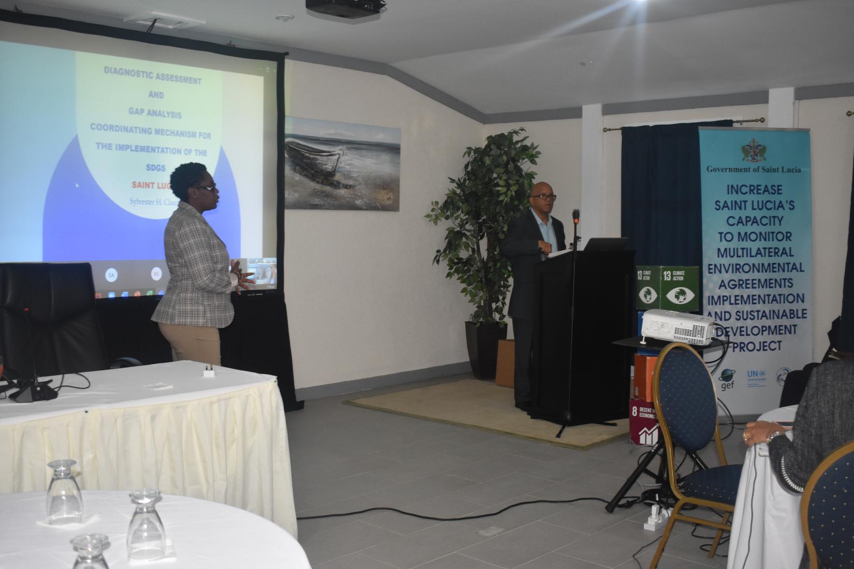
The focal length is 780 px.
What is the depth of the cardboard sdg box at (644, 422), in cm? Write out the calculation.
Endpoints: (642, 399), (644, 446)
Real span: about 28.0 cm
Span in pixels = sqrt((644 - 642)^2 + (446 - 399)^2) = 47 px
Depth = focal length * real span / span in pixels = 780 * 28.0 / 47 = 464.7 cm
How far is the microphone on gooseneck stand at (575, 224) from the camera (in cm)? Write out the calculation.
Endpoints: (575, 208), (576, 250)
Real span: about 24.7 cm
Span in pixels = sqrt((576 - 575)^2 + (250 - 208)^2) = 42 px
Depth = focal length * real span / span in pixels = 780 * 24.7 / 42 = 458.7 cm
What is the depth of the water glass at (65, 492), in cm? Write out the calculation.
Endpoints: (63, 459), (66, 523)
Real span: about 13.0 cm
Span in pixels = sqrt((66 - 63)^2 + (523 - 459)^2) = 64 px
Depth = focal length * real span / span in pixels = 780 * 13.0 / 64 = 158.4 cm
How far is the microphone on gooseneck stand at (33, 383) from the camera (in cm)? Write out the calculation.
Endpoints: (29, 308), (12, 401)
Real span: about 31.4 cm
Span in pixels = sqrt((29 - 12)^2 + (401 - 308)^2) = 95 px
Depth = focal length * real span / span in pixels = 780 * 31.4 / 95 = 257.8 cm
